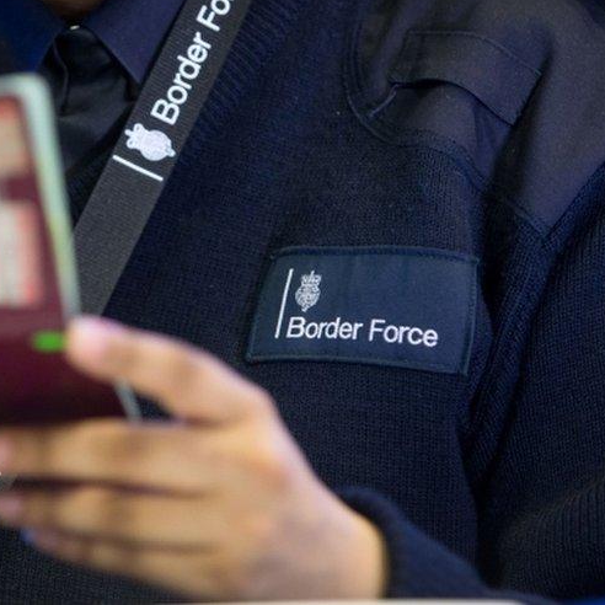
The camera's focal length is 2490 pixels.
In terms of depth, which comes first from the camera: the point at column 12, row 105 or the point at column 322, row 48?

the point at column 12, row 105

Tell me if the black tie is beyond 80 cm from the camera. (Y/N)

Y

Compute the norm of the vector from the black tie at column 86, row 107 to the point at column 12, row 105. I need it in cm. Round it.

37 cm

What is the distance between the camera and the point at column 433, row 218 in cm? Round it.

116 cm

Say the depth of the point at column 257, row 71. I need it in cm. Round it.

122 cm

